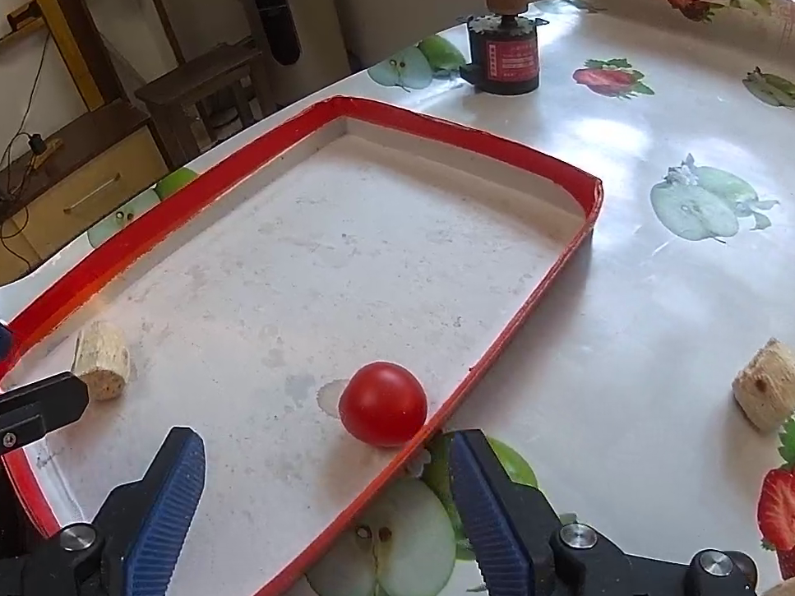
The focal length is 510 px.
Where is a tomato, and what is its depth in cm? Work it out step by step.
Location: (384, 403)
Edges: (352, 375), (414, 437)
Apparent size = √((414 - 352)² + (437 - 375)²) = 88 px
Real size ≈ 3.3 cm
Distance from the camera = focal length · real size / apparent size = 510 · 3.3 / 88 = 19.1 cm
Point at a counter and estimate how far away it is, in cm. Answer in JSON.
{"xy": [678, 318], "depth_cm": 19.9}
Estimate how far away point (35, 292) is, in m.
0.307
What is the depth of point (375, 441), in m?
0.185
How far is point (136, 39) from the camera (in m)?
1.754
